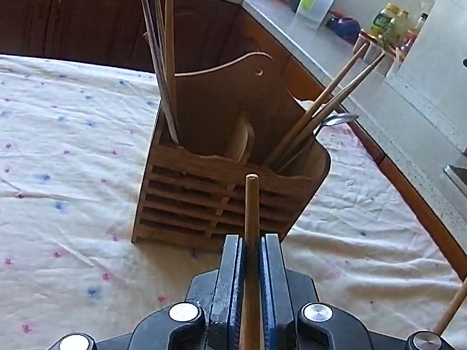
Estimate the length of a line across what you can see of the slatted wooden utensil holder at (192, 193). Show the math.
Physical size ≈ 14.6 cm
Opposite edges: (151, 139), (328, 170)
Apparent size = √((328 - 151)² + (170 - 139)²) = 180 px
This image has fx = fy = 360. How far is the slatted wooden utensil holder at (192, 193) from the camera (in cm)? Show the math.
Depth = focal length × physical size / apparent size = 360 × 14.6 / 180 = 29.2 cm
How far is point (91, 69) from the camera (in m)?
0.527
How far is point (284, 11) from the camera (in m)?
1.376
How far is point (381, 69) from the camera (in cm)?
112.7
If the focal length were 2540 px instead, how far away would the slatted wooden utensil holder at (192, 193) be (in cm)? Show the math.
Depth = focal length × physical size / apparent size = 2540 × 14.6 / 180 = 206.0 cm
